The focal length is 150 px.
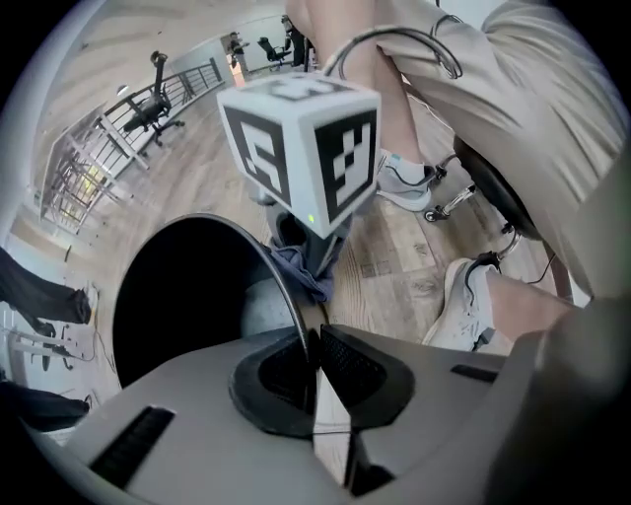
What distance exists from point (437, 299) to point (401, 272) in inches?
4.26

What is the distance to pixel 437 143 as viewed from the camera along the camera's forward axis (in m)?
0.494

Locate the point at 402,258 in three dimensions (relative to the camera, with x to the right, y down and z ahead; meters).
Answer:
(0.204, 0.017, 0.323)

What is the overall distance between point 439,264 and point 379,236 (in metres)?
0.171

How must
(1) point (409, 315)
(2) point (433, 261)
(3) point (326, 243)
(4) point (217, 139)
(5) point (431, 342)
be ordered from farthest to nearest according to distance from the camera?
(4) point (217, 139), (2) point (433, 261), (1) point (409, 315), (5) point (431, 342), (3) point (326, 243)

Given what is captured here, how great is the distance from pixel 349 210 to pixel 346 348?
8.4 cm

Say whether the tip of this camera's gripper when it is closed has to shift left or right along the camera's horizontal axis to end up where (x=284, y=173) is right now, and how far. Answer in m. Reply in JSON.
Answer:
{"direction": "left", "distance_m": 0.023}

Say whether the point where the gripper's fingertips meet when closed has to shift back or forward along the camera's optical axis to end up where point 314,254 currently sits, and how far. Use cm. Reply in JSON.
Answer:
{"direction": "forward", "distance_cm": 5.1}

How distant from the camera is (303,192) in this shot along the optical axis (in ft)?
0.223

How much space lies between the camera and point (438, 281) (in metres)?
0.292

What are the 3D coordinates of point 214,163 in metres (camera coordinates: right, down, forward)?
(-0.486, -0.423, 0.564)

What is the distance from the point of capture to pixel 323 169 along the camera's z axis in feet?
0.193

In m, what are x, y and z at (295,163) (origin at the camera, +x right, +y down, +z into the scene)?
(-0.009, -0.036, 0.055)

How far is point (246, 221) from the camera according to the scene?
40.5cm

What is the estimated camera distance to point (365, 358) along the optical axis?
0.060 meters

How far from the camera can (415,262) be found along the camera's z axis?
316 mm

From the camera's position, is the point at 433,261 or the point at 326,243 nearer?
the point at 326,243

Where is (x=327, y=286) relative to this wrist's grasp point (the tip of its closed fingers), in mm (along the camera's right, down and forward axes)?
(8, -5, 93)

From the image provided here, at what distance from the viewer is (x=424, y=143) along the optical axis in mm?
494

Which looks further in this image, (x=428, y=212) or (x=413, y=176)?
(x=428, y=212)

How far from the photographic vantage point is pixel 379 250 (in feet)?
1.106

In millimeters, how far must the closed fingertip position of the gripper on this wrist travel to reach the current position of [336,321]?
204

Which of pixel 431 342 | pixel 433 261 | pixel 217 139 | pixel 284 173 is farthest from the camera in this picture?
pixel 217 139

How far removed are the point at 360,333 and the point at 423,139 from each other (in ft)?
2.814

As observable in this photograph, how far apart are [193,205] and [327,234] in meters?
0.637

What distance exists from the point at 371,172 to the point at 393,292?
0.936 ft

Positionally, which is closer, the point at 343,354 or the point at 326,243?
the point at 343,354
